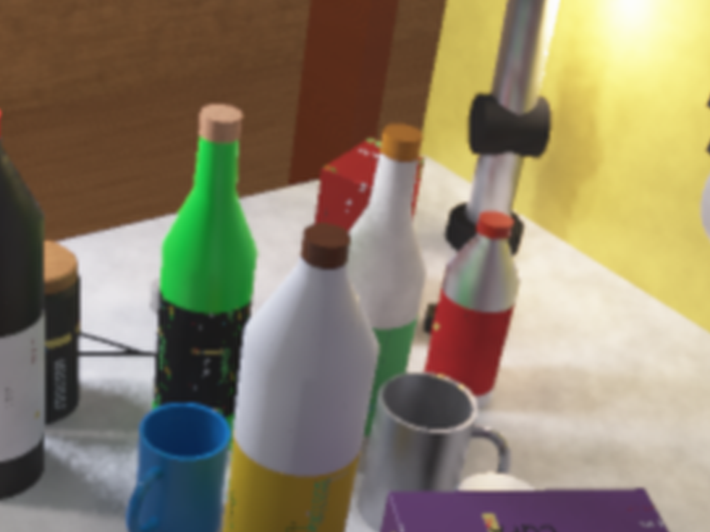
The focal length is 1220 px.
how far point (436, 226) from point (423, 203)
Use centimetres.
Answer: 5.8 centimetres
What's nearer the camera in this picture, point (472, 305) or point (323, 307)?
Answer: point (323, 307)
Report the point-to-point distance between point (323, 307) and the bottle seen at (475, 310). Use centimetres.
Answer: 36.1 centimetres
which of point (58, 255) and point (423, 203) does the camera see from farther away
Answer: point (423, 203)
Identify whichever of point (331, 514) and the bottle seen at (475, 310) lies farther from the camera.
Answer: the bottle seen at (475, 310)
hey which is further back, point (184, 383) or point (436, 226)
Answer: point (436, 226)
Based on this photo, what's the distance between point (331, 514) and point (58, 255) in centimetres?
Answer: 33.7 centimetres
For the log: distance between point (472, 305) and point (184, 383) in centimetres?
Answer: 27.0 centimetres
